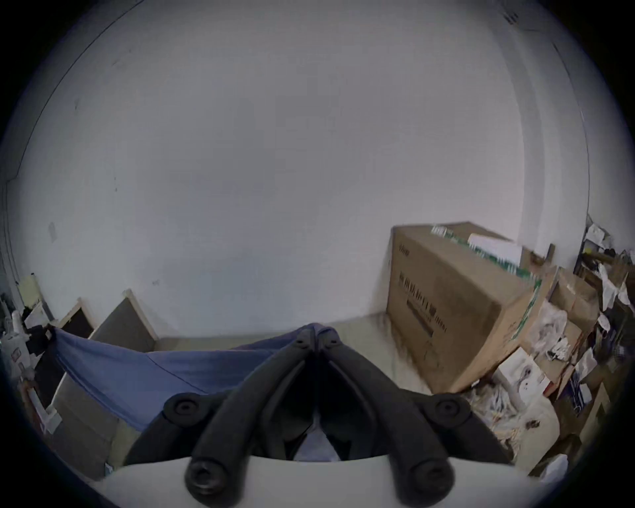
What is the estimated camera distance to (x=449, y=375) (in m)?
0.453

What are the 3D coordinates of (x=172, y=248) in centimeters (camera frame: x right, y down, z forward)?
(-67.9, -2.8, 71.3)

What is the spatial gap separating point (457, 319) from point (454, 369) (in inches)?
7.25

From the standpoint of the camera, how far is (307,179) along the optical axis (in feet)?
2.279

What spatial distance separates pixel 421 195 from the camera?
2.484 feet

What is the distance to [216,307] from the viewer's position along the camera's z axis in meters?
0.862

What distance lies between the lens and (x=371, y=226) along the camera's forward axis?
806 millimetres

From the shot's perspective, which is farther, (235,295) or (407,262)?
(235,295)

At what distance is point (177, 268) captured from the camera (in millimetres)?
753

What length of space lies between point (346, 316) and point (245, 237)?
0.666m

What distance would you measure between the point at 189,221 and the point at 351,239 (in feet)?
2.373

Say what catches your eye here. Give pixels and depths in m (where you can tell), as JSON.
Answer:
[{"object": "shirt", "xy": [155, 364]}, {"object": "box", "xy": [456, 309], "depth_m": 0.451}]

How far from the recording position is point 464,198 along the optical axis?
769 millimetres

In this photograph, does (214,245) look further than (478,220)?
No

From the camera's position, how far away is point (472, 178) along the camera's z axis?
2.376 ft

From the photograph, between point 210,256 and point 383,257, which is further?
point 383,257

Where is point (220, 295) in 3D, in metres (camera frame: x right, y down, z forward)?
(-0.478, 0.205, 0.839)

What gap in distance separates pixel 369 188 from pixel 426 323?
0.594 metres
